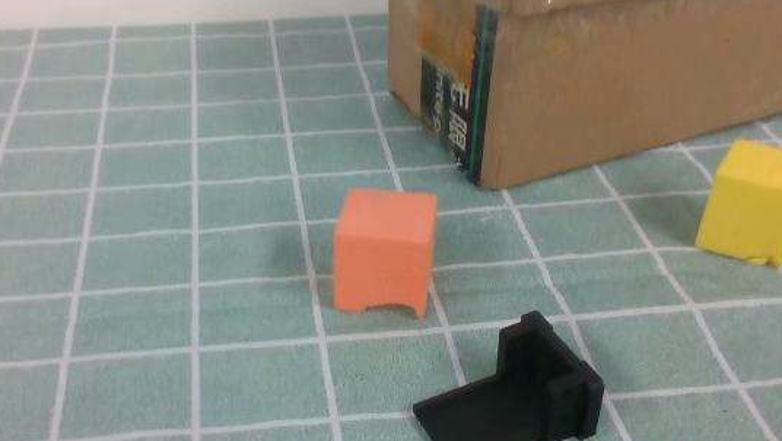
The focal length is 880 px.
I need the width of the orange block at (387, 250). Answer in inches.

1.5

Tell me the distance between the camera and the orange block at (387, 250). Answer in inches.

13.0

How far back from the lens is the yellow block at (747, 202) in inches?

14.0

